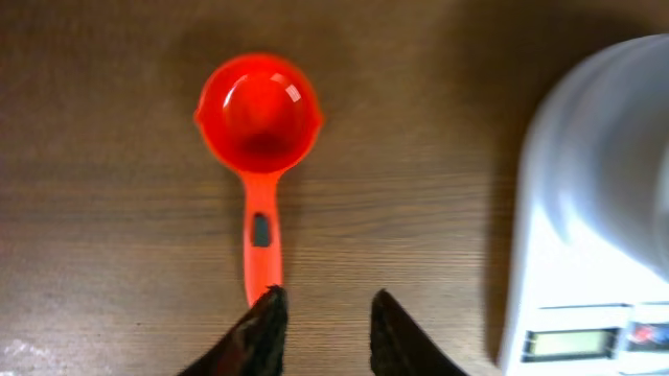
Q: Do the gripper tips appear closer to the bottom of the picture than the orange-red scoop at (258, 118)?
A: Yes.
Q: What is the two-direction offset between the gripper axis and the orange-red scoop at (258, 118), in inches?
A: Go 1.7 inches left and 0.9 inches up.
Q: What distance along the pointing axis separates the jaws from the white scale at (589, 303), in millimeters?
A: Roughly 87 millimeters ahead of the tips.
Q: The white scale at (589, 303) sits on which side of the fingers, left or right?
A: Should be right.
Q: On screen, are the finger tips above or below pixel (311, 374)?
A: In the photo, the finger tips are above pixel (311, 374).
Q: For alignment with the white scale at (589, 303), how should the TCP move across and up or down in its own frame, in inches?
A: You'd move 6.3 inches right and 3.4 inches down.
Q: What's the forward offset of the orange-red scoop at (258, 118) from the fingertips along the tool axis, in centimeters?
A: It's 11.8 centimeters.
